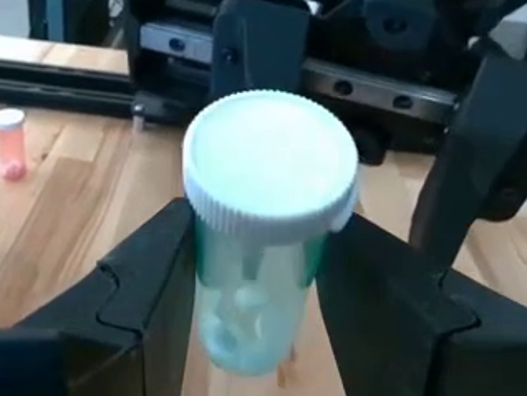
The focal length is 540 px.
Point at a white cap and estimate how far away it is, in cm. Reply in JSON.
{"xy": [270, 151], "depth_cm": 8.9}
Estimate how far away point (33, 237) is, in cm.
42.5
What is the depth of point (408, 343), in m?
0.067
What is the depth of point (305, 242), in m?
0.087
